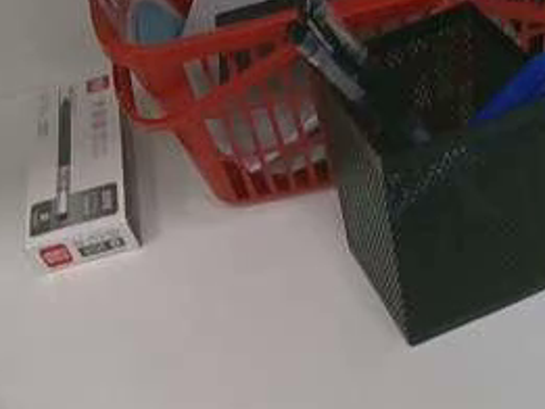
distance the spot at pixel (368, 357) to the pen box seen at (76, 174) (cm)	20
closer one (the spot at pixel (57, 26), the pen box seen at (76, 174))	pen box seen at (76, 174)
shallower of the spot at pixel (69, 128) and the spot at pixel (42, 359)	spot at pixel (42, 359)
the spot at pixel (368, 357) observed depth (cm)	36
